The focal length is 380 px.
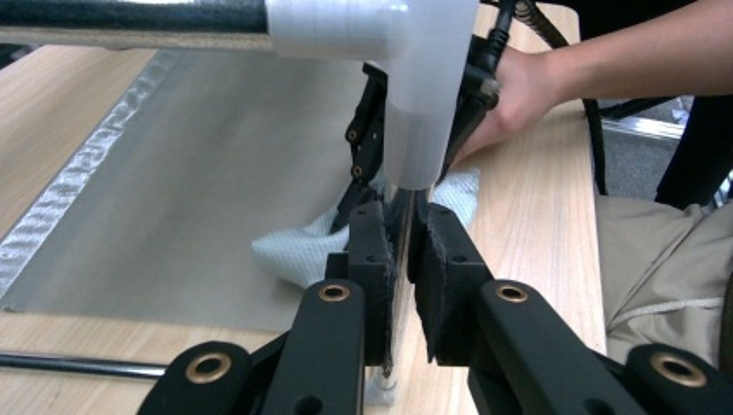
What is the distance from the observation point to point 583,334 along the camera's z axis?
221mm

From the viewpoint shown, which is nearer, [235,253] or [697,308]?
[235,253]

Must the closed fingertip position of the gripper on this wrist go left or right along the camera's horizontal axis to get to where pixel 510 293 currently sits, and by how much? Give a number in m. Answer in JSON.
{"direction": "right", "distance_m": 0.019}

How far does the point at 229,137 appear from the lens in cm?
33.5

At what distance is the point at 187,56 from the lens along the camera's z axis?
0.419 meters

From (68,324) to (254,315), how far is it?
115 mm

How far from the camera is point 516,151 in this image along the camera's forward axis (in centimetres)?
32.1

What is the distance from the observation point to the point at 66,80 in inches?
15.61

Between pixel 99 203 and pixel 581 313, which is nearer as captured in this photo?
pixel 581 313

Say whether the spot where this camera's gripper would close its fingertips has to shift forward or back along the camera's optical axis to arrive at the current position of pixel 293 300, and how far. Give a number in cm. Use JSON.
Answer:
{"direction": "forward", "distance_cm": 12.4}

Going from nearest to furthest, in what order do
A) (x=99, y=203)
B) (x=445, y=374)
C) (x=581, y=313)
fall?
(x=445, y=374) → (x=581, y=313) → (x=99, y=203)

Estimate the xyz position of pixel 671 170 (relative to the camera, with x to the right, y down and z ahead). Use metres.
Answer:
(0.398, -0.049, 0.485)

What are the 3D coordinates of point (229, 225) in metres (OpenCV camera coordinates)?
(-0.101, 0.013, 0.274)

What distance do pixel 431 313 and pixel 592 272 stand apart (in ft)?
0.696

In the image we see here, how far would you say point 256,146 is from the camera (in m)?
0.327

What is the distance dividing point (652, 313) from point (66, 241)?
472mm

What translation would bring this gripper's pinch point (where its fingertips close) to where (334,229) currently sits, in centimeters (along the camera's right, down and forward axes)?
(-2.9, 0.6, 11.9)

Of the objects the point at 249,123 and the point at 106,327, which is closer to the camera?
the point at 106,327

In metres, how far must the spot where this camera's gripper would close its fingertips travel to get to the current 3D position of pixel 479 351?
0.046

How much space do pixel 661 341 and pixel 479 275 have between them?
1.089 ft

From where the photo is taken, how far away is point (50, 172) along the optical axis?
0.312m

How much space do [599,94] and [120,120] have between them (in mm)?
410

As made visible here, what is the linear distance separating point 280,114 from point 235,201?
0.107m

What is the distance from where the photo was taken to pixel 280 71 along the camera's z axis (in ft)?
1.308

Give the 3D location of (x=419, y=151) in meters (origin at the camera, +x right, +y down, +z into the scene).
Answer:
(0.011, -0.012, 0.077)

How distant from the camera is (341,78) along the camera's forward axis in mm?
390

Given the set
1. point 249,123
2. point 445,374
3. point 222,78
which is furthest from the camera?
point 222,78
